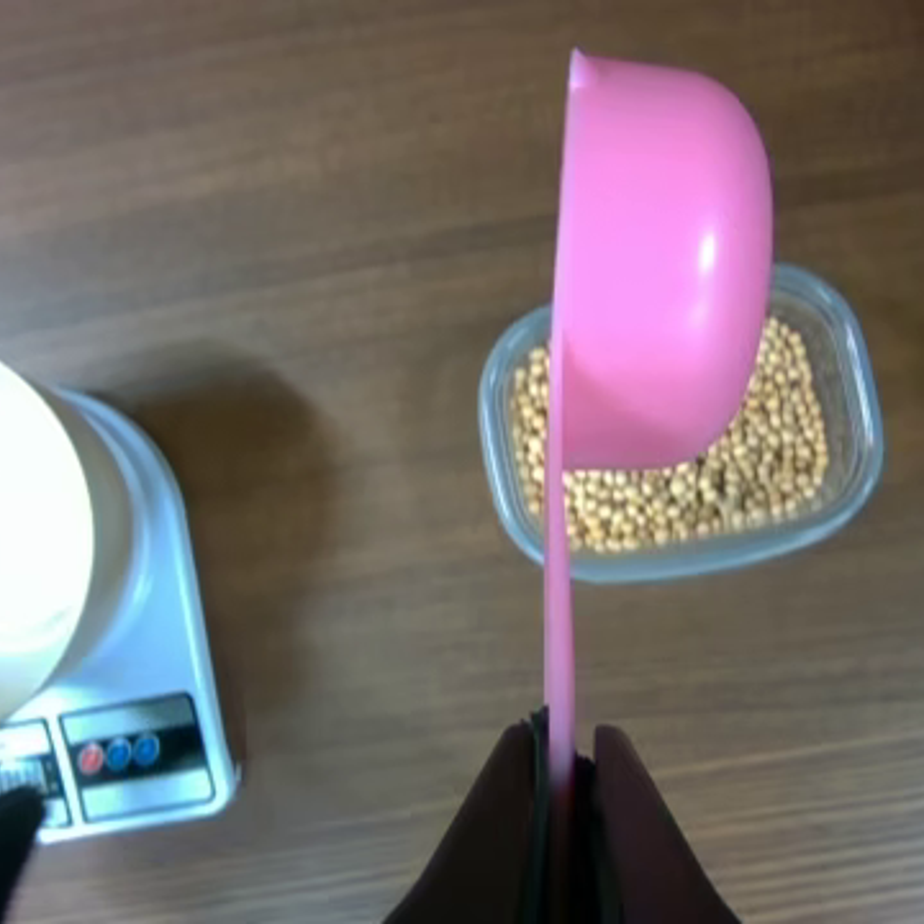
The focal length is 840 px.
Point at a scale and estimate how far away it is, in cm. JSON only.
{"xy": [116, 740], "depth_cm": 39.7}
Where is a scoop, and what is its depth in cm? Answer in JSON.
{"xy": [663, 196], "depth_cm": 10.8}
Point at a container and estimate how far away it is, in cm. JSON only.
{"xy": [807, 304], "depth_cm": 34.7}
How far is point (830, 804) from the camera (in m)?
0.399
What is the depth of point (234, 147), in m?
0.433
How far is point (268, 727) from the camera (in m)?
0.413
